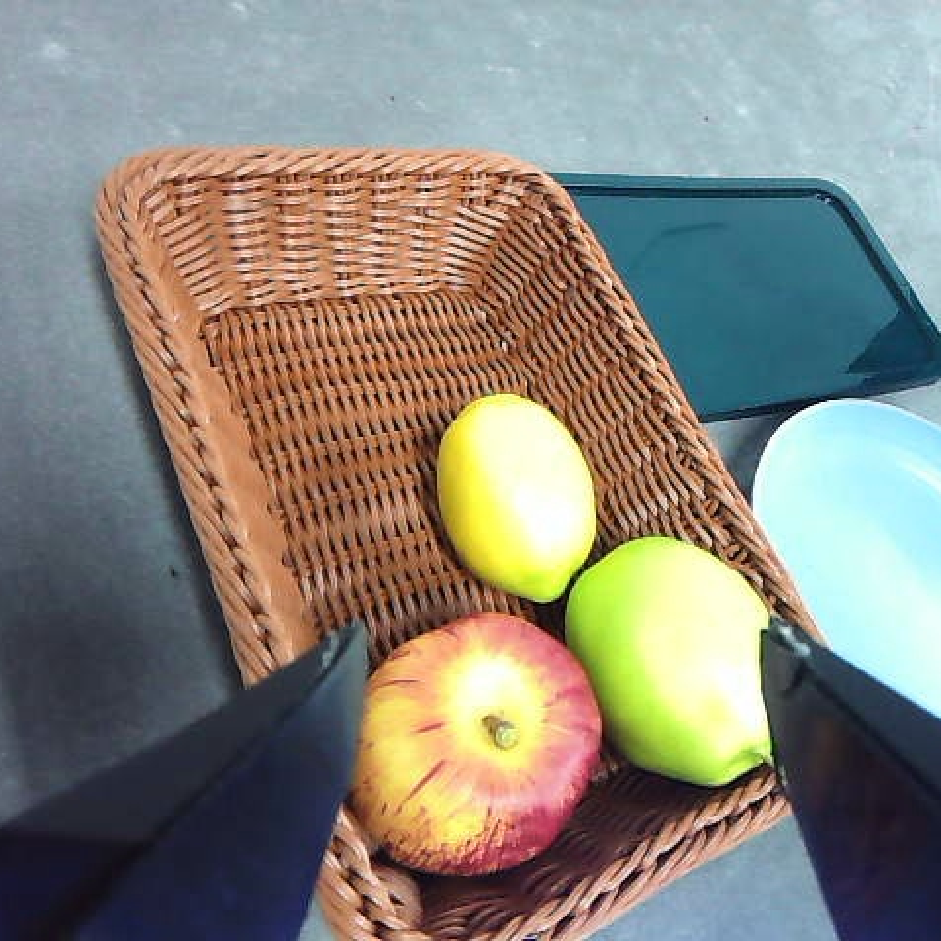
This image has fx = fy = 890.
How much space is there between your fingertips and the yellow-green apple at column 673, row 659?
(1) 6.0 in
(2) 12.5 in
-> (1)
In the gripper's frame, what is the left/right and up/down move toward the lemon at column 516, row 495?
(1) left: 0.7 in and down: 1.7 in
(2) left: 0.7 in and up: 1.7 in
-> (1)
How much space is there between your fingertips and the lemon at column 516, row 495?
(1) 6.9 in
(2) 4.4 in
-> (1)
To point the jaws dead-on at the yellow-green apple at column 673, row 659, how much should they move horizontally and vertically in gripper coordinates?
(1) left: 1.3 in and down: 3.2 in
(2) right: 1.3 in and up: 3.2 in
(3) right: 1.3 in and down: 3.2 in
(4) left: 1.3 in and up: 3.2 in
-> (3)
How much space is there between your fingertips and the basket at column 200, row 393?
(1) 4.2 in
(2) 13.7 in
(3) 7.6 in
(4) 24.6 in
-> (3)
